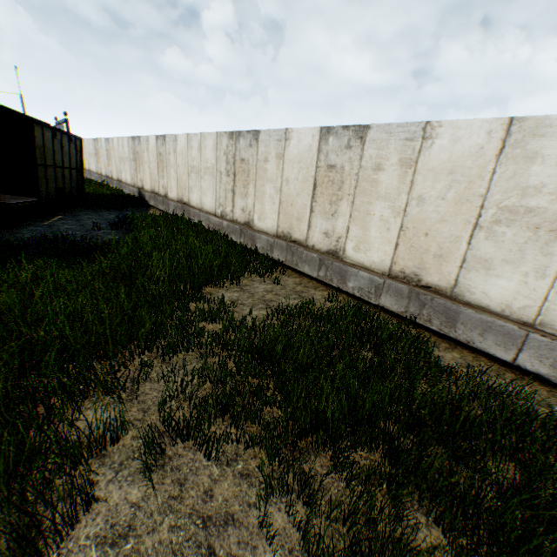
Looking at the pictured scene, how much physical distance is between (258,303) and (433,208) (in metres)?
3.89

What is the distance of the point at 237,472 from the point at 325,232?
217 inches

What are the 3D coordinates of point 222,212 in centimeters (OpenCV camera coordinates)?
(-213, -249, 1055)

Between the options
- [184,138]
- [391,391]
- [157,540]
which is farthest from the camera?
[184,138]

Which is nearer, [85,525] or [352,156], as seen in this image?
[85,525]

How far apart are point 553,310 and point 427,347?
5.88ft

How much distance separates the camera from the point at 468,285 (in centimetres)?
487

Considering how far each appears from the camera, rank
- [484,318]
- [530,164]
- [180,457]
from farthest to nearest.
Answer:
1. [484,318]
2. [530,164]
3. [180,457]

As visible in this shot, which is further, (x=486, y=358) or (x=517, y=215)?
(x=486, y=358)

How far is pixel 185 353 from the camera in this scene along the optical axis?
4.25 meters

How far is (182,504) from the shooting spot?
94.0 inches

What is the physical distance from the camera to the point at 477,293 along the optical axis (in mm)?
4793

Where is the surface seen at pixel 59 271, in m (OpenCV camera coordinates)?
(-4.31, -0.15, 5.48)

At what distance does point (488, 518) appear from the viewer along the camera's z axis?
232cm

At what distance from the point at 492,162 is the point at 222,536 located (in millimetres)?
5811

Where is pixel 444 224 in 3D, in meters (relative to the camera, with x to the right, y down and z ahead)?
(2.97, -0.96, 5.00)

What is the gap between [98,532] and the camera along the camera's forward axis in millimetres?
2156

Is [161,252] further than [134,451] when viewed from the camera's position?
Yes

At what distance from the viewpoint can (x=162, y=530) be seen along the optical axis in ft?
7.23

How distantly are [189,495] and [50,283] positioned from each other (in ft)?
15.0

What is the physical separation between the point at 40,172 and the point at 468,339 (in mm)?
15797

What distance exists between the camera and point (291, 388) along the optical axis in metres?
3.57

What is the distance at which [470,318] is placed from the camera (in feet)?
16.1
